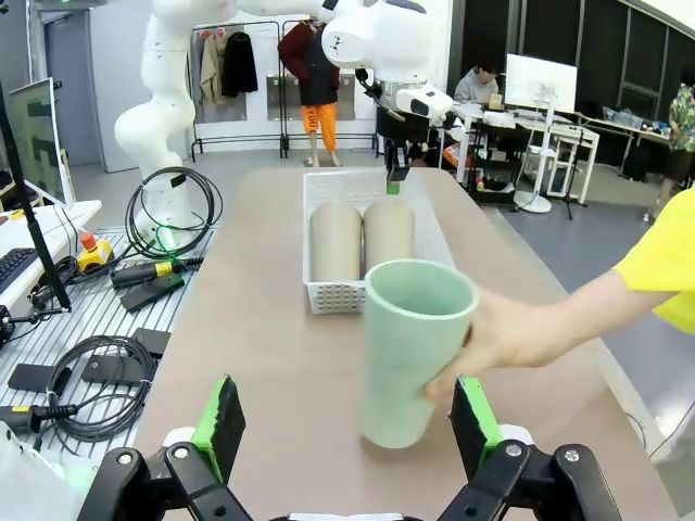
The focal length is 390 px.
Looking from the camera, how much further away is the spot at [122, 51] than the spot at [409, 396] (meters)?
2.98 m
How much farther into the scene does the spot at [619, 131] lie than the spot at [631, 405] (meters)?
2.58 m
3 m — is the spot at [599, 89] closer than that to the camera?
no
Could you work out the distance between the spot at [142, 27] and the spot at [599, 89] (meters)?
5.51 m
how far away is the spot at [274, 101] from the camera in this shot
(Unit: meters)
3.97 m
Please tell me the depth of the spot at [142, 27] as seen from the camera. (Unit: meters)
3.19 m
